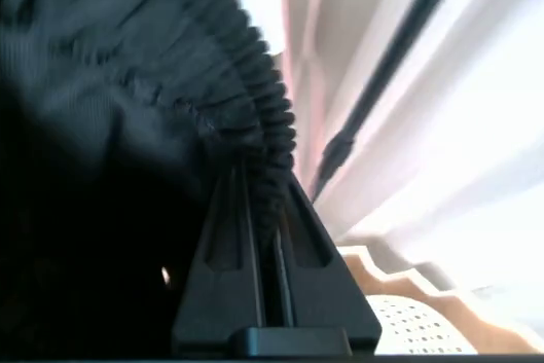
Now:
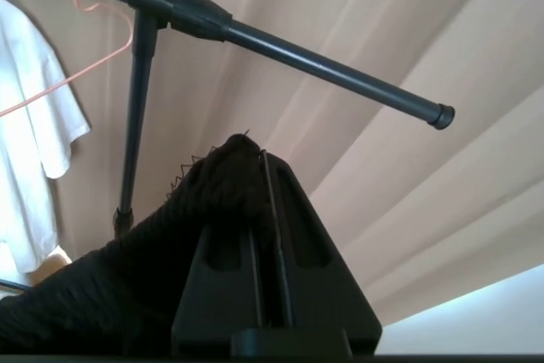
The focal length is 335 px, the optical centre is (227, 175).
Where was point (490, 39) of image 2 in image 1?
out of view
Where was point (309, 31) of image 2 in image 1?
out of view
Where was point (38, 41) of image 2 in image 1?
out of view
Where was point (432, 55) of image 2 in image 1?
out of view
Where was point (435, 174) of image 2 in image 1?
out of view
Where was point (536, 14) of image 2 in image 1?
out of view
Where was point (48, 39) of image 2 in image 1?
out of view
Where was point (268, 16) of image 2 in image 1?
out of view
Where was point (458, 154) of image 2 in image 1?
out of view
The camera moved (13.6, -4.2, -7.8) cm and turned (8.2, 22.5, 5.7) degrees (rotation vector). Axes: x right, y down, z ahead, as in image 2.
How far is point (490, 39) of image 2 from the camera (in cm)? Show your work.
Match in image 1: out of view, so can't triangulate
Depth ~ 46.4 cm
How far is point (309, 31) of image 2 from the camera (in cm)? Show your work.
Match in image 1: out of view, so can't triangulate
Depth ~ 50.5 cm
